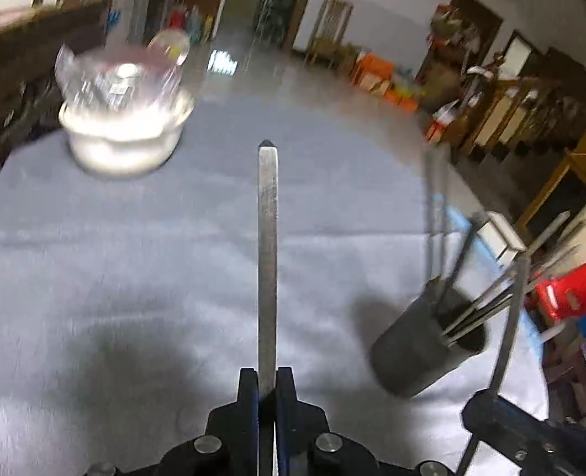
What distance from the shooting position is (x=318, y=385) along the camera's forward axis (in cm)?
26.9

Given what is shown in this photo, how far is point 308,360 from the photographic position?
285 millimetres

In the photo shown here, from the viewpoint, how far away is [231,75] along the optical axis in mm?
2709

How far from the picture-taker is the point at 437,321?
25.4 cm

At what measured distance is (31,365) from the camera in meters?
0.190

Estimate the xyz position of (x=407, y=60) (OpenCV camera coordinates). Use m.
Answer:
(1.605, -2.489, 4.043)

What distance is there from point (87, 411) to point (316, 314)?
22.5 cm

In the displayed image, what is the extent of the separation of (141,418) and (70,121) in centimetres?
32.5

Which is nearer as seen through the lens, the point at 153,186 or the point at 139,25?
the point at 153,186

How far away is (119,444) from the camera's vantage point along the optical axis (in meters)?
0.179

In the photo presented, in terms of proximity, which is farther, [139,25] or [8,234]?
[139,25]

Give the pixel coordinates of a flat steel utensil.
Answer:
(268, 243)

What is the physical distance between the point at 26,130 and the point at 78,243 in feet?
1.069

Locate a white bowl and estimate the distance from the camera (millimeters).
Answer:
(121, 144), 332 millimeters

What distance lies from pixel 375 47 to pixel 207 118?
4.291 meters

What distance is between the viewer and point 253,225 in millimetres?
390

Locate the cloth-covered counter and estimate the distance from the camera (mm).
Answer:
[106,265], 284 mm

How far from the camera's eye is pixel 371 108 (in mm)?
3213

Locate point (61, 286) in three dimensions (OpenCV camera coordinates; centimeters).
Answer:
(-20.6, 3.7, 24.9)

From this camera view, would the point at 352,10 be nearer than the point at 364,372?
No
